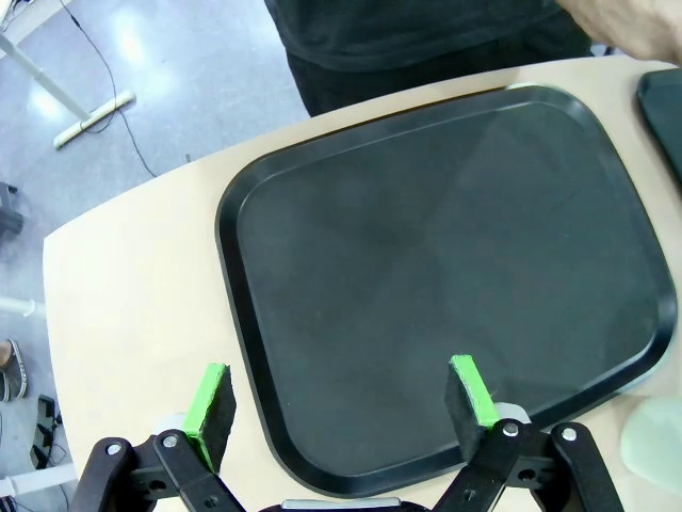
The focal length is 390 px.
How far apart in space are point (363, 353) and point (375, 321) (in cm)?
2.4

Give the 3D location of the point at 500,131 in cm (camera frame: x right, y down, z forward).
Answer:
(13.4, -11.0, 29.3)

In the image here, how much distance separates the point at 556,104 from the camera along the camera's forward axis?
29.3cm

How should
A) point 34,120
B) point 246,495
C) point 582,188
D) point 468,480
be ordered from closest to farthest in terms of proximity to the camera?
1. point 468,480
2. point 246,495
3. point 582,188
4. point 34,120

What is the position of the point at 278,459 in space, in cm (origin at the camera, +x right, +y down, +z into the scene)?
(-4.3, 13.5, 24.0)

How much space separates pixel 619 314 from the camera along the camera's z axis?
0.25m

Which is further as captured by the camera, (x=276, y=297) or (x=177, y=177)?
(x=177, y=177)

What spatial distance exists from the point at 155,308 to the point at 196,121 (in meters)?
1.29

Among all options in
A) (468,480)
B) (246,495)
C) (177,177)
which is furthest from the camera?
(177,177)

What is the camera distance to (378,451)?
246 mm

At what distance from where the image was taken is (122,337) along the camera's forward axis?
0.29m

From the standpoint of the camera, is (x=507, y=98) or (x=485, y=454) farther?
(x=507, y=98)

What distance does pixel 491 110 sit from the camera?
0.976 feet

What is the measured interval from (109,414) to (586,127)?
49.2 centimetres

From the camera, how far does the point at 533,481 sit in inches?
3.44

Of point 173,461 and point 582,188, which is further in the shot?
point 582,188

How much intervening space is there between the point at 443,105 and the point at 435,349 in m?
0.19

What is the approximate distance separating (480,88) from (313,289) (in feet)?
0.75

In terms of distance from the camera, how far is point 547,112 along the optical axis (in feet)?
0.96

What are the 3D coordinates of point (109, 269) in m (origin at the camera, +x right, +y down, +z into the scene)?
(-0.208, 0.006, 0.305)

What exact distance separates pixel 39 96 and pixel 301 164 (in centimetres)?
231.3

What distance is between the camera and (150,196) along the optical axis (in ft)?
1.04

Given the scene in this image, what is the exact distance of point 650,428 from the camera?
22.3cm
